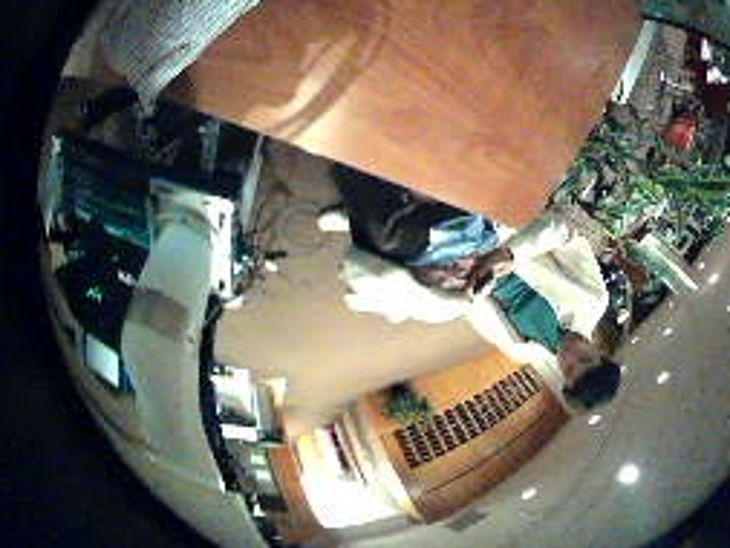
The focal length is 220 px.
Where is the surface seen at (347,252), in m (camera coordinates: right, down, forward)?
(-0.048, -0.057, 0.604)

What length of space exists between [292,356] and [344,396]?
97.97 inches

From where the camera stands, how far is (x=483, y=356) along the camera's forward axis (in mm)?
4839

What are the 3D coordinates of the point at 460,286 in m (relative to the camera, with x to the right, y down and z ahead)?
(0.263, 0.046, 0.584)

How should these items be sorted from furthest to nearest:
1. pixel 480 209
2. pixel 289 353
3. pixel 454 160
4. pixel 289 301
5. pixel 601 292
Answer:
pixel 289 353 > pixel 289 301 > pixel 601 292 > pixel 480 209 > pixel 454 160

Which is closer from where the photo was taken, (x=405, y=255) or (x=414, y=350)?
(x=405, y=255)

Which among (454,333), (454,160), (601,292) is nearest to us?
(454,160)

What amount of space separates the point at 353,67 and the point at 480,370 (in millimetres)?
5824

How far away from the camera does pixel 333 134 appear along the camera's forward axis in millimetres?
177

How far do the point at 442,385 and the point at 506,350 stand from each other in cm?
449.0

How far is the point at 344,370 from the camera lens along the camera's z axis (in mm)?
3060

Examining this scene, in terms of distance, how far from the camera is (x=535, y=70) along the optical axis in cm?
12.4

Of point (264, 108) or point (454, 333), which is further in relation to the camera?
point (454, 333)

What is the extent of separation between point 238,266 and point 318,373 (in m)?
2.589

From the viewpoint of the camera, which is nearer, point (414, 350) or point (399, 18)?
point (399, 18)

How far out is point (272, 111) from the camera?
152mm

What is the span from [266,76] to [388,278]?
18.04 inches

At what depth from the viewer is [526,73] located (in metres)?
0.129

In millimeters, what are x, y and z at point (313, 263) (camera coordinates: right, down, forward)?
(-321, -54, 1384)

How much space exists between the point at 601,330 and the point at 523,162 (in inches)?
315.72

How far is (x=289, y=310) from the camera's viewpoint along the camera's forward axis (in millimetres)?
1719

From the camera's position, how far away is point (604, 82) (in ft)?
0.364

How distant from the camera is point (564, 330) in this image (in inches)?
23.17
